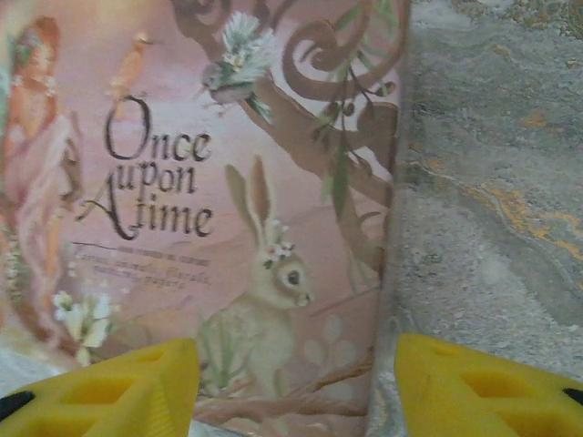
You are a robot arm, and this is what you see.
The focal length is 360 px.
**Question:** The spot at (442, 274) — depth?
(1) 4.1 inches (2) 2.4 inches (3) 7.1 inches (4) 1.4 inches
**Answer:** (3)

**Question:** The spot at (68, 53) — depth?
(1) 13.2 inches (2) 3.1 inches (3) 6.4 inches
**Answer:** (3)

**Question:** The spot at (251, 174) — depth?
(1) 4.9 inches (2) 2.6 inches
**Answer:** (1)

**Question:** The spot at (240, 156) — depth?
(1) 0.5 inches (2) 1.1 inches (3) 2.3 inches (4) 5.0 inches
**Answer:** (4)

**Question:** The spot at (332, 316) — depth?
(1) 19.0 inches (2) 9.2 inches (3) 4.4 inches (4) 2.1 inches
**Answer:** (3)

**Question:** The spot at (525, 311) — depth?
(1) 4.5 inches (2) 6.5 inches
**Answer:** (2)

**Question:** camera to the spot at (138, 55) distance pls
(1) 20.1 inches (2) 10.8 inches (3) 37.3 inches (4) 5.8 inches
**Answer:** (4)

